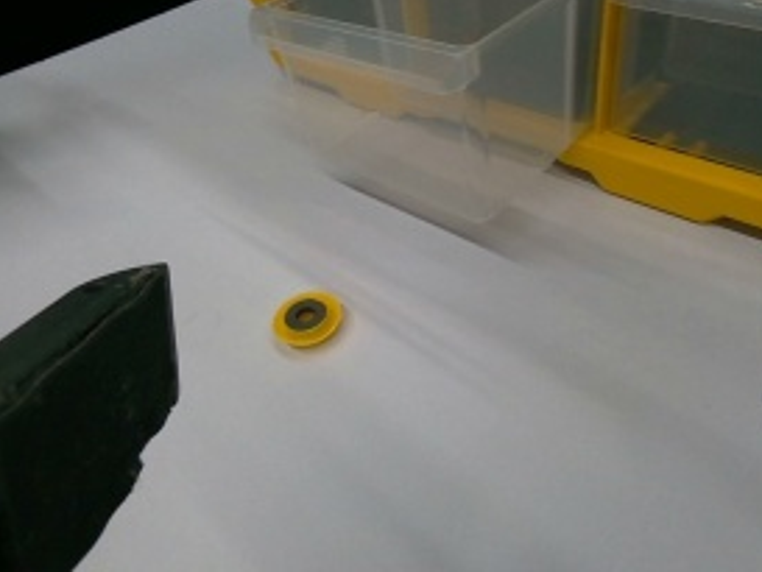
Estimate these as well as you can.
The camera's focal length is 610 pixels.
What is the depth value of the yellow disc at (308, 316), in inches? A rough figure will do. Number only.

10

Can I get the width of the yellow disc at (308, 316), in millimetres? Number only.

28

